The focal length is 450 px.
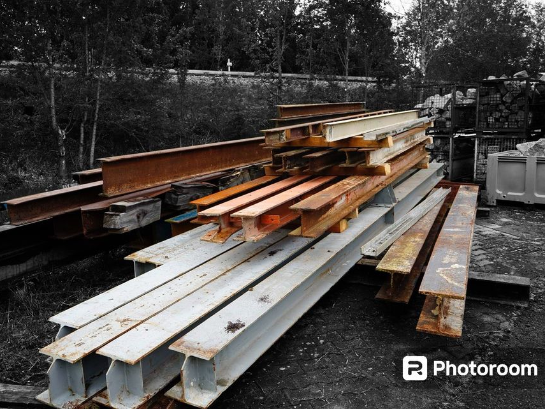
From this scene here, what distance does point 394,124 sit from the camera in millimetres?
5344

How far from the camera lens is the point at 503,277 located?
4.10m

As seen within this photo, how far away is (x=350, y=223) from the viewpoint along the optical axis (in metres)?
4.23

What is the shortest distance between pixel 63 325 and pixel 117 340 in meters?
0.43

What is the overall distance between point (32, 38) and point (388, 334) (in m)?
8.52

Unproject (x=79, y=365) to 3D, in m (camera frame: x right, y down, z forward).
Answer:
(-0.99, 0.83, 2.31)

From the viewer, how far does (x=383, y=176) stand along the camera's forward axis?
469cm

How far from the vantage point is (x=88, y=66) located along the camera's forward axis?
10047 mm

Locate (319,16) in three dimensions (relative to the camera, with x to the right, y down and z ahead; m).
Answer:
(1.83, -7.29, 17.64)

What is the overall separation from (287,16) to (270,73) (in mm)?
2233

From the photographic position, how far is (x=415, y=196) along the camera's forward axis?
5.75 metres

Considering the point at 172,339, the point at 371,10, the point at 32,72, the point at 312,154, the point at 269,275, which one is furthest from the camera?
the point at 371,10

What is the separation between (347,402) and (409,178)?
4.05 metres

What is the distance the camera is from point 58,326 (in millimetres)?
3499

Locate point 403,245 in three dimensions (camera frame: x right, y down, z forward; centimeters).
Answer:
(112, 35, 389)

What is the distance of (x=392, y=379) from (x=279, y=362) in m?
0.74

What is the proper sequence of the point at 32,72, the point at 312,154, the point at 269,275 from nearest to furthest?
the point at 269,275, the point at 312,154, the point at 32,72

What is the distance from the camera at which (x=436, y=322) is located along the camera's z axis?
2.99 meters

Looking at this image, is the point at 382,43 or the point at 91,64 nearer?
the point at 91,64

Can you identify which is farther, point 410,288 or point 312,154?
point 312,154

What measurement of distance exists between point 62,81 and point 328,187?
8.38 meters

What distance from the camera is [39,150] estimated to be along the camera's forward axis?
12059 mm

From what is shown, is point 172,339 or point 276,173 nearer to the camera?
point 172,339
